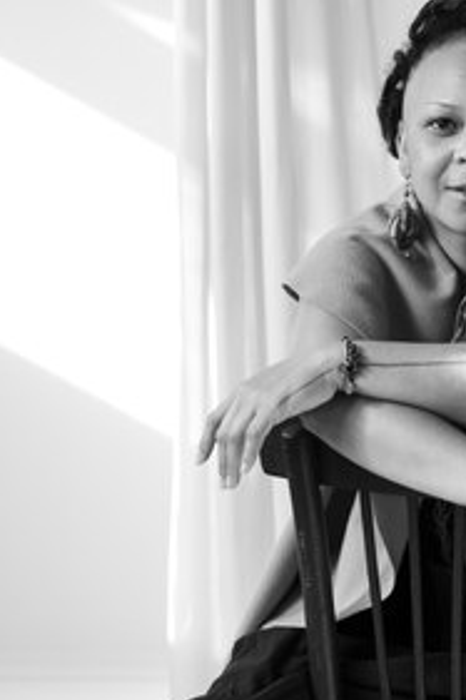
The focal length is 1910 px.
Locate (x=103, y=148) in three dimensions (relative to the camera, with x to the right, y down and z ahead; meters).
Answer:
(-0.33, -0.52, 4.98)

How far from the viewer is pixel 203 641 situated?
3.20m

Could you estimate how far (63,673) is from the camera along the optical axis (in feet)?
16.2

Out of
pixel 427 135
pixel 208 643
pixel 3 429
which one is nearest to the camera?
pixel 427 135

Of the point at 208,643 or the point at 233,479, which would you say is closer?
the point at 233,479

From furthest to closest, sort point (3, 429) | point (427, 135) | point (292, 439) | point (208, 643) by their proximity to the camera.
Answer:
point (3, 429), point (208, 643), point (427, 135), point (292, 439)

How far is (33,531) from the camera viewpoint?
16.6 feet

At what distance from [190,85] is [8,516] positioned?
2.11 metres

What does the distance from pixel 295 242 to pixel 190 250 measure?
18cm

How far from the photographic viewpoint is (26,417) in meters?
5.05

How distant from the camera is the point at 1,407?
5044 mm

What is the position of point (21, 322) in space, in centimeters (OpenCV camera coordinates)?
(-55, -7, 504)

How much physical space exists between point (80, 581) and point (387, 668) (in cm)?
286

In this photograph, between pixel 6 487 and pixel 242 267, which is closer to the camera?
pixel 242 267

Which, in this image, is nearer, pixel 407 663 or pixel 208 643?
pixel 407 663

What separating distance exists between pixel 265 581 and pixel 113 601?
102 inches

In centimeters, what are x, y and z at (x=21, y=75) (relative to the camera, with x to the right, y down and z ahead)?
(-54, -70, 497)

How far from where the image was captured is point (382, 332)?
2.47 metres

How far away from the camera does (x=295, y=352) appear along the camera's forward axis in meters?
2.36

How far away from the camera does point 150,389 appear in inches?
199

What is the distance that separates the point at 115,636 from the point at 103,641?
1.4 inches

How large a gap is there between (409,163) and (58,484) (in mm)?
2699

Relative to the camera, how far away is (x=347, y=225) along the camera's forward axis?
2595 millimetres
